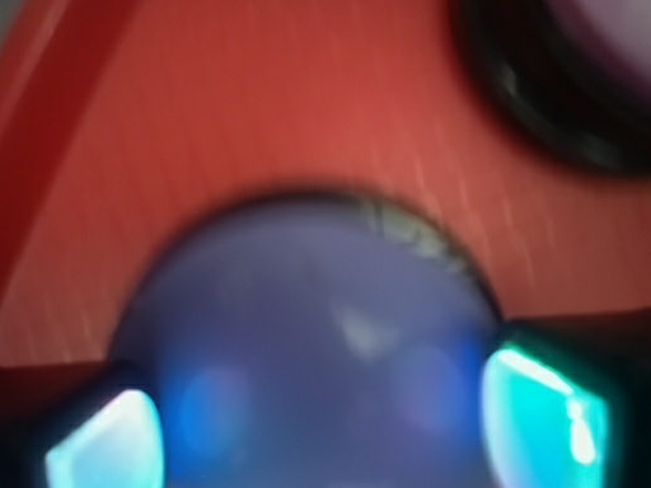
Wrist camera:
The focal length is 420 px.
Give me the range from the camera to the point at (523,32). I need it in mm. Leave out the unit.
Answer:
79
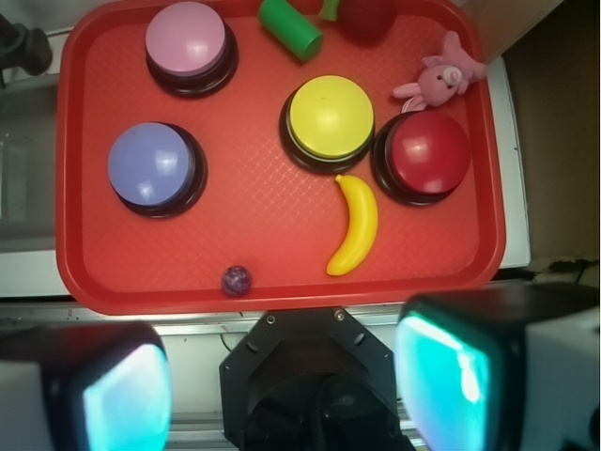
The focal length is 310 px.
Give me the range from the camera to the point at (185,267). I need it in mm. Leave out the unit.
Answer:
275
